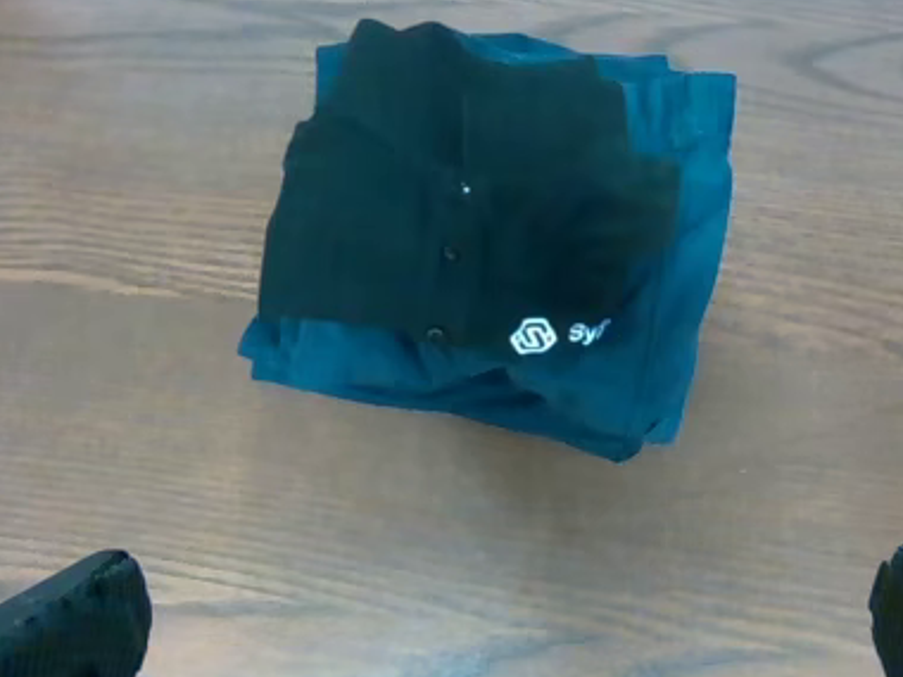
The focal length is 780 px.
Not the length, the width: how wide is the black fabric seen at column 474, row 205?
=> About 0.220 m
